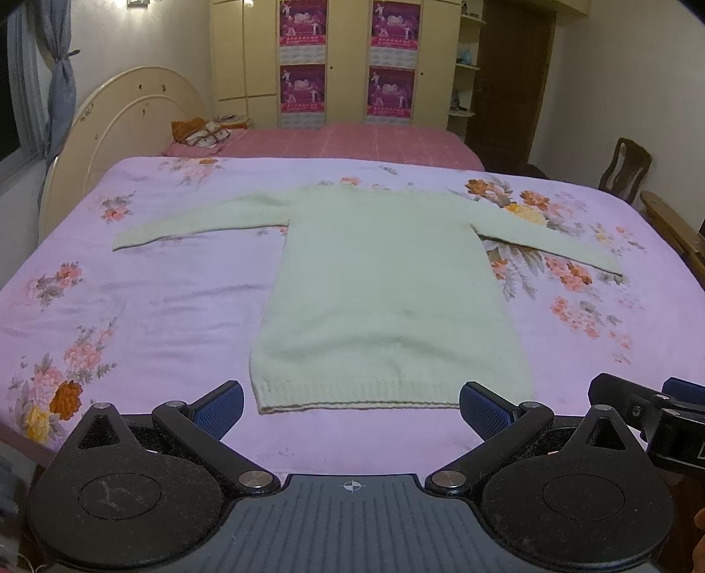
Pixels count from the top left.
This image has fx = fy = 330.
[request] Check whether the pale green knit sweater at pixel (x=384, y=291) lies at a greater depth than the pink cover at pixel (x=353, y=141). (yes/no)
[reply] no
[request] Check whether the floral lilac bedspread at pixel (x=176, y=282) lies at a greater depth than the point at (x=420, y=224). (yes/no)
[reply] no
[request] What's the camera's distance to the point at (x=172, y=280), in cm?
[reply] 47.6 cm
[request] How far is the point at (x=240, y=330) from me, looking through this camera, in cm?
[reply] 41.5 cm
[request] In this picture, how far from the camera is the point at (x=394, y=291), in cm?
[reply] 48.2 cm
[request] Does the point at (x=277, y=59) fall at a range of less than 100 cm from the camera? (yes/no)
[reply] no
